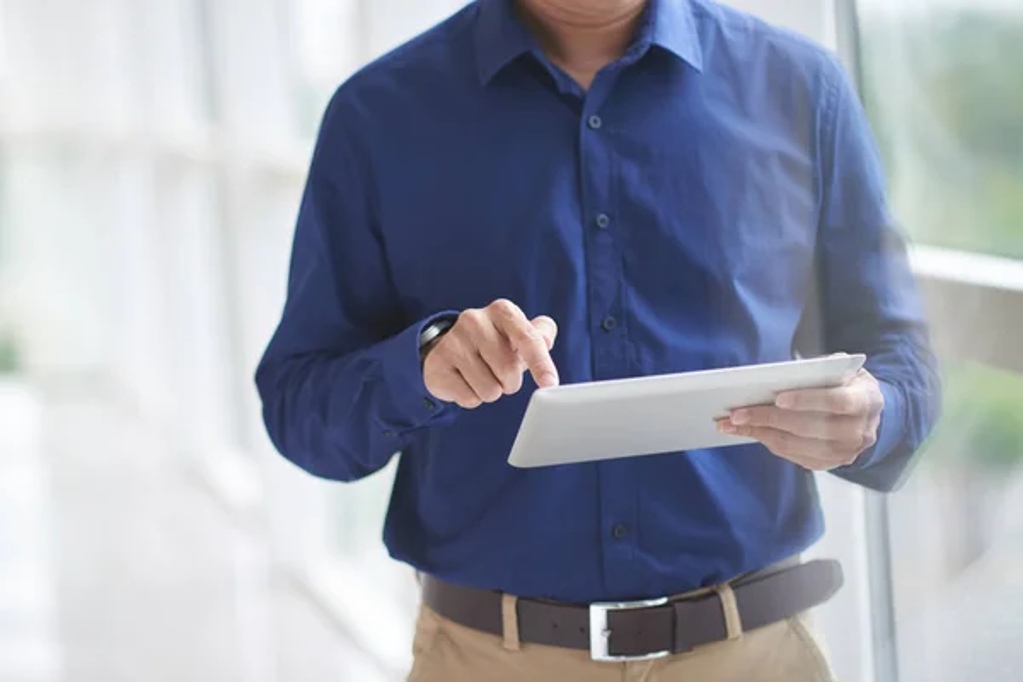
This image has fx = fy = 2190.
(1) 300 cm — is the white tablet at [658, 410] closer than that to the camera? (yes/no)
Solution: Yes.
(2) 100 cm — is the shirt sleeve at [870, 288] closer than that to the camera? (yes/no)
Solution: No.
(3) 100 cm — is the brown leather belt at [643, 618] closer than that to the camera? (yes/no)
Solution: No.
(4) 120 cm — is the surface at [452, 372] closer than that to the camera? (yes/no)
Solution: No.
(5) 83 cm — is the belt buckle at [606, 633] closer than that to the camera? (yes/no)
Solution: No.
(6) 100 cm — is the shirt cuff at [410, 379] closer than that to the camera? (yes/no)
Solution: No.
